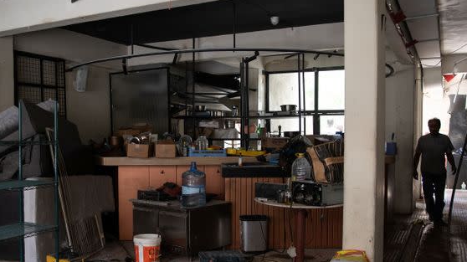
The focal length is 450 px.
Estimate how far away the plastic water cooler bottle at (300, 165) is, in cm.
466.8
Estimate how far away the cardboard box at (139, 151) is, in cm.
584.8
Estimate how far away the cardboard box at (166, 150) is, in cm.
569.5
